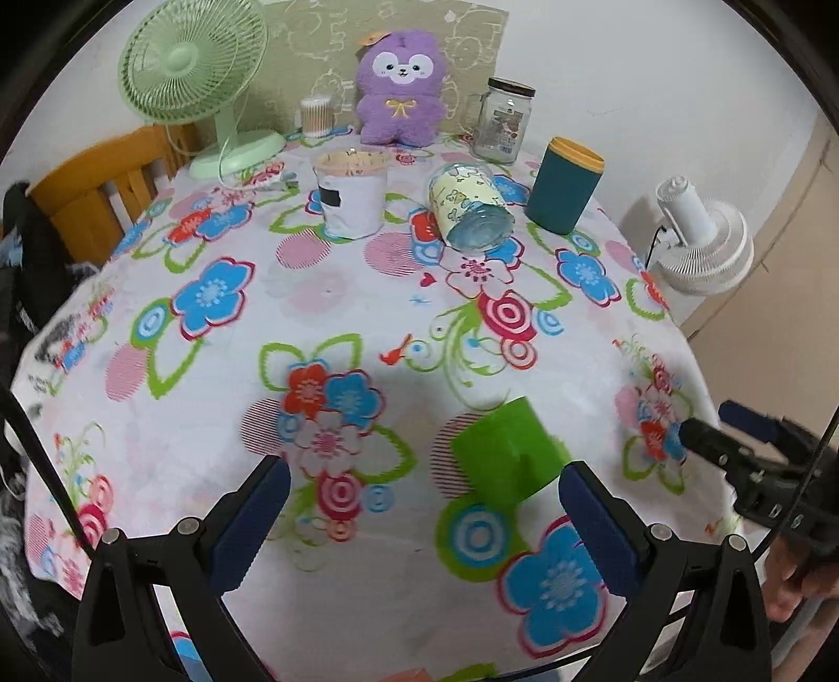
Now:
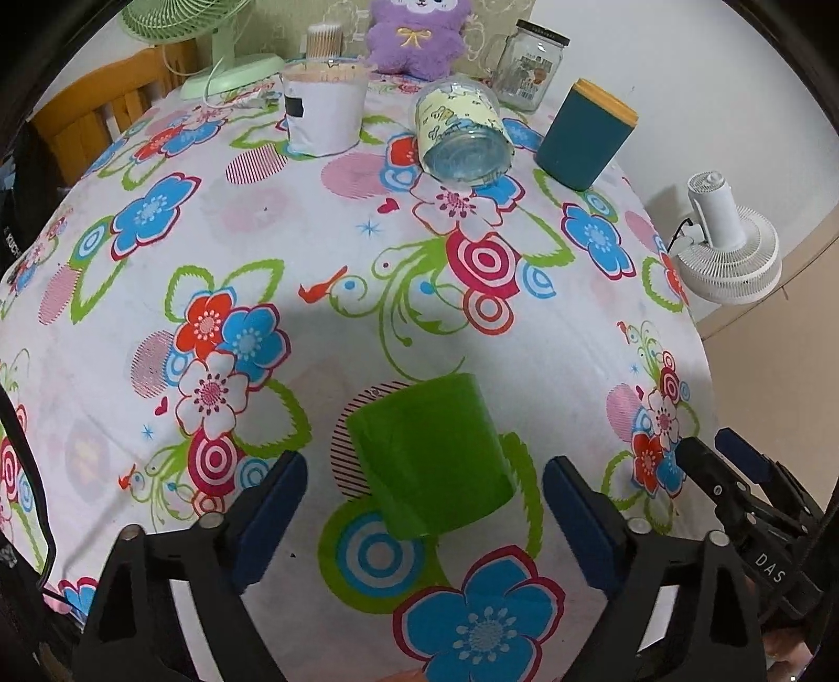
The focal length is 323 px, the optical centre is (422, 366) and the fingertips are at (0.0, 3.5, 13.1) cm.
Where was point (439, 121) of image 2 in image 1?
[455, 204]
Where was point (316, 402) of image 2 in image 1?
[414, 436]
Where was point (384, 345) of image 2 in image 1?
[453, 389]
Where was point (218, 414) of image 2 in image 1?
[338, 458]
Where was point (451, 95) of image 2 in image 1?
[459, 178]
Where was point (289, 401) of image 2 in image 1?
[394, 439]
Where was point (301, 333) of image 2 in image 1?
[391, 388]
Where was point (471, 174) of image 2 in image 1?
[482, 242]
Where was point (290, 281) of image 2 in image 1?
[370, 350]
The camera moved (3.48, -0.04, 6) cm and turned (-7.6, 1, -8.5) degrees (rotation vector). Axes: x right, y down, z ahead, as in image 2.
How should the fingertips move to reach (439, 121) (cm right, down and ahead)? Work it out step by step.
In image 1: (455, 204)
Lens distortion: too large to triangulate
Estimated depth: about 17.0 cm
Right of the camera: about 1.1 cm
Down from the camera: about -16.4 cm
From the fingertips = (right, down, depth) - fingertips = (1.1, -16.4, 17.0) - (0.0, 3.5, 13.1) = (1.1, -19.9, 3.9) cm
Is that point where the fingertips would close? no
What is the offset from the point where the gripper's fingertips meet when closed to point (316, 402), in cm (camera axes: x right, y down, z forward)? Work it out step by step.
In image 1: (414, 436)
Lens distortion: small
Without the rotation = (414, 436) rotated by (7.6, -1, 8.5) degrees = (402, 390)
Disparity in x = 402 - 316 = 86 px
Pixels from centre = 402 - 422 = -20 px
Depth = (focal length * move right - pixels from centre * move ahead) / disparity = (323 * 3.48 - (-20) * 6) / 86 = (1124.04 - (-120)) / 86 = 1244.04 / 86 = 14.5 cm
Right of the camera: about -5.0 cm
Down from the camera: about 1.7 cm
From the fingertips = (right, down, depth) - fingertips = (-5.0, 1.7, 14.5) - (0.0, 3.5, 13.1) = (-5.0, -1.8, 1.4) cm
Is that point where the fingertips would close? no
